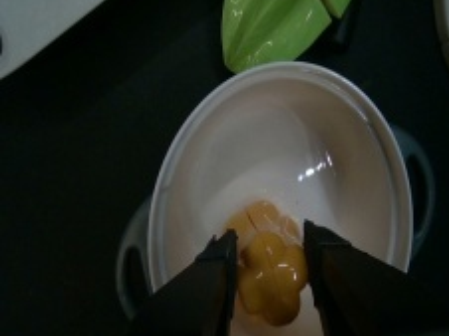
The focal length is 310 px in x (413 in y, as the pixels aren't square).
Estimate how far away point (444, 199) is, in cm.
18.8
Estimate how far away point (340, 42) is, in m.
0.149
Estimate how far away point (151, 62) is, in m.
0.156
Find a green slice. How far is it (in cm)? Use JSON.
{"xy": [273, 10], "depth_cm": 13.0}
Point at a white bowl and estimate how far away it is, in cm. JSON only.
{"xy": [302, 138], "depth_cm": 15.3}
